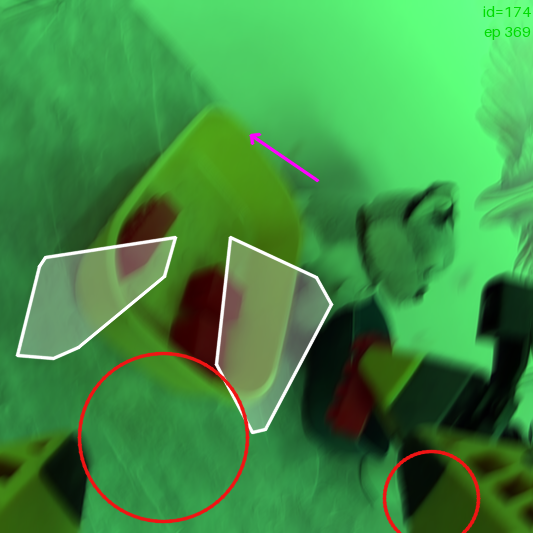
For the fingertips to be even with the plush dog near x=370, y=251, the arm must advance 10.5 in.
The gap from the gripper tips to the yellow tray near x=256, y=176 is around 12.8 in.
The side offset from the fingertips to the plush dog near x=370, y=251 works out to 4.9 in to the right.
